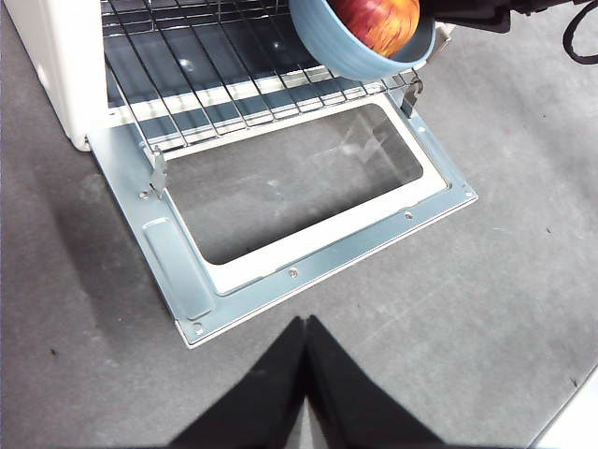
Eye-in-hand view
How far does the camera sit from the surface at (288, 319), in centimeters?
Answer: 33
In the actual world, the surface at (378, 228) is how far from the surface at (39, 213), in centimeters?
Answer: 25
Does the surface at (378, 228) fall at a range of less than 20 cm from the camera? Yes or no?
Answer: no
